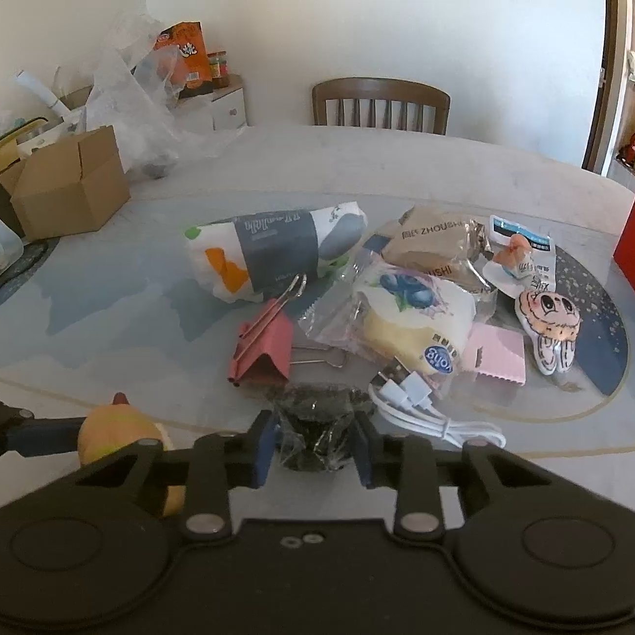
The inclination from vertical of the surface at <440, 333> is 64°.
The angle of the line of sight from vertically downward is 46°.
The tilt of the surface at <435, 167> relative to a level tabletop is 0°.
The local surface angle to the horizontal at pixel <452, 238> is 26°.
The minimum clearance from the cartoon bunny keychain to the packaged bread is 4.1 cm.
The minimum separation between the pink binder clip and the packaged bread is 3.1 cm.
